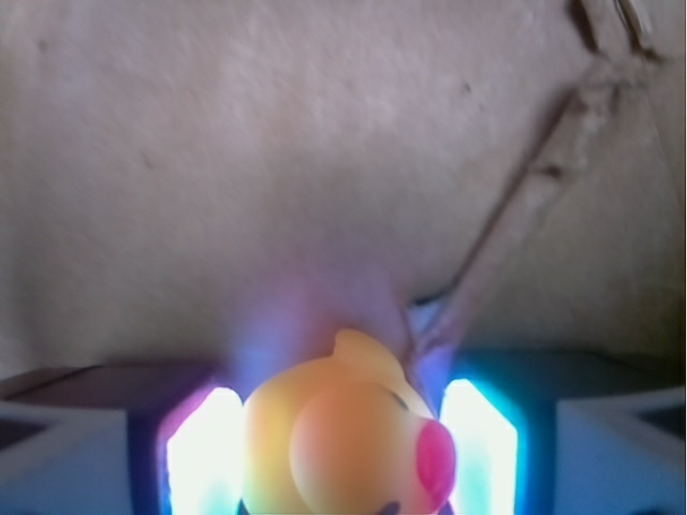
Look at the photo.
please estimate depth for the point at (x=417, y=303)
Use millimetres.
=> About 61 mm
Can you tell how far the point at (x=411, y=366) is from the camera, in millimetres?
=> About 63 mm
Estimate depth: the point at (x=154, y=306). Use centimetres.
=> About 6.4 cm
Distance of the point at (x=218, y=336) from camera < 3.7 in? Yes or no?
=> Yes
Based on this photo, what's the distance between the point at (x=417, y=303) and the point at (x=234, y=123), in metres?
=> About 0.042 m
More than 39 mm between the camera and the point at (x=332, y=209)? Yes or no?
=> Yes
